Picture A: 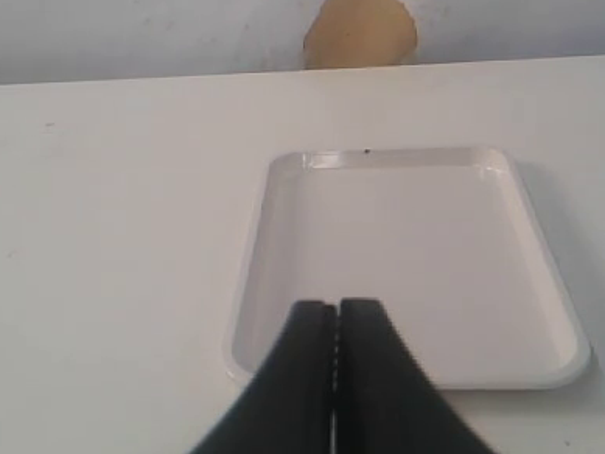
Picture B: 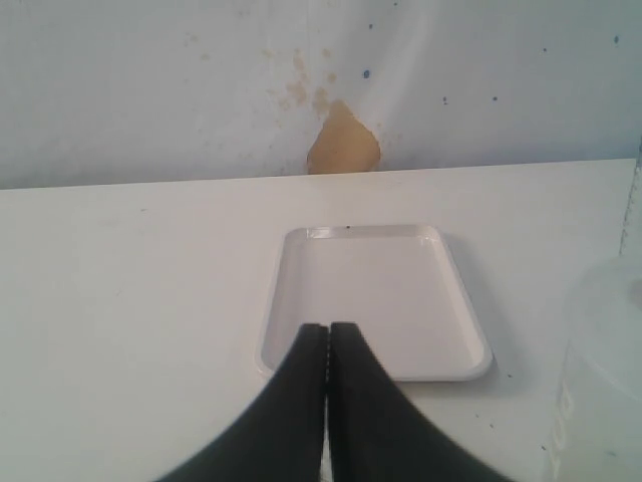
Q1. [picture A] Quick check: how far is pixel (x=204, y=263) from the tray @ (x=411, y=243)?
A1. 12.6 cm.

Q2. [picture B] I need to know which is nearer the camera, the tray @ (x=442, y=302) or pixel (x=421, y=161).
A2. The tray @ (x=442, y=302).

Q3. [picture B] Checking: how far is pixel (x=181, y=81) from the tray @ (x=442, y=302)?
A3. 46.3 cm.

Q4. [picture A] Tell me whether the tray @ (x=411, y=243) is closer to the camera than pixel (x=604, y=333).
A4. No.

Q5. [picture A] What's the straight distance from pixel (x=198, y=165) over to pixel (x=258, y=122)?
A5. 8.0 cm.

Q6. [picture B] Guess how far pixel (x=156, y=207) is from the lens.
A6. 65.0 cm.

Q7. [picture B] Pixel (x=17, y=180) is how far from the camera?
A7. 75.2 cm.

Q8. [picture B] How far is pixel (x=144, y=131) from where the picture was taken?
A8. 71.4 cm.

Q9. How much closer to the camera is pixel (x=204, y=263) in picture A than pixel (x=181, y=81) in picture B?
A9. 21.1 cm.

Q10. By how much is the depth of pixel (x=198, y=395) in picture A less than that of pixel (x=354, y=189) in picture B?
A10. 28.2 cm.

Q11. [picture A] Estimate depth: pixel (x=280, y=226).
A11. 49.7 cm.

